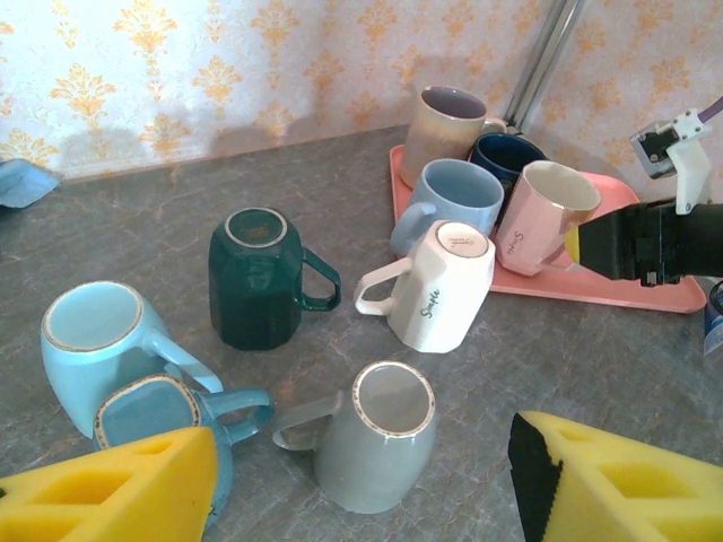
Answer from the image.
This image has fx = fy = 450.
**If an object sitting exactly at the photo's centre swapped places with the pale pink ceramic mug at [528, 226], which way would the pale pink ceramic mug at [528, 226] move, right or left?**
left

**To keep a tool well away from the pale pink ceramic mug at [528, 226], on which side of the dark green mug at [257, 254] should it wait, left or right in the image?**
left

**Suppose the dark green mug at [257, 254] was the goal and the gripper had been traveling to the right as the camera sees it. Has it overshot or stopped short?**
overshot

